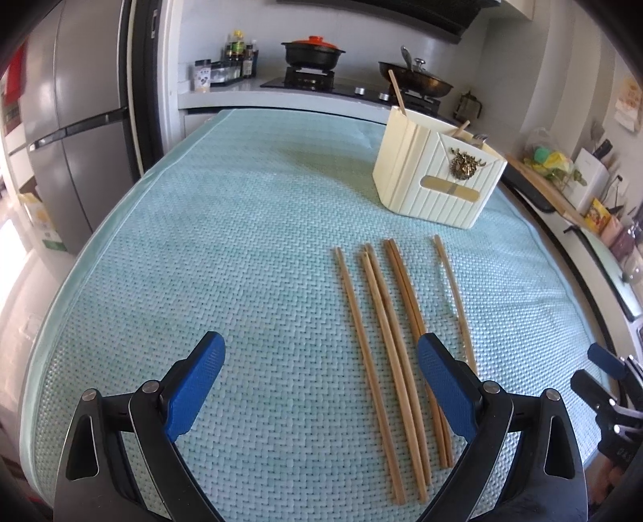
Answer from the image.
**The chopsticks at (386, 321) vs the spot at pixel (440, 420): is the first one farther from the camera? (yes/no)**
yes

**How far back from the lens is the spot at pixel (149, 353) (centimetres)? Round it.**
15 centimetres

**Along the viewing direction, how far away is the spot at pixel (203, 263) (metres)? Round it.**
0.21 metres

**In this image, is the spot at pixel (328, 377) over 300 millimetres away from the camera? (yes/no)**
no

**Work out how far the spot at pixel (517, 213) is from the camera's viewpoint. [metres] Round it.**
0.44 metres

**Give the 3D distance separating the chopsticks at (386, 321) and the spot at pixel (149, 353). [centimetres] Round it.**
19 centimetres

